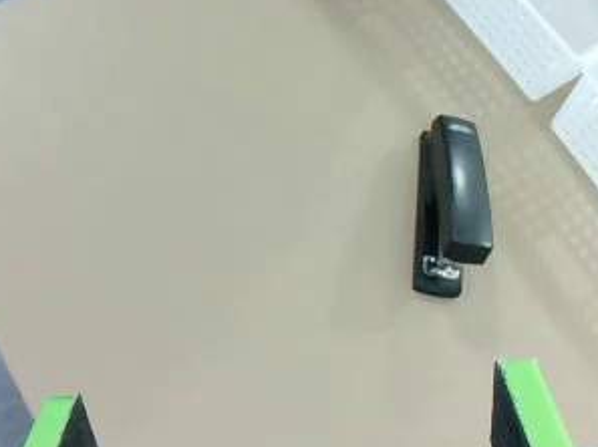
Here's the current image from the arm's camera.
Along its longest axis, how long is the stapler?
(A) 119 mm
(B) 168 mm
(C) 236 mm
(D) 332 mm

(A) 119 mm

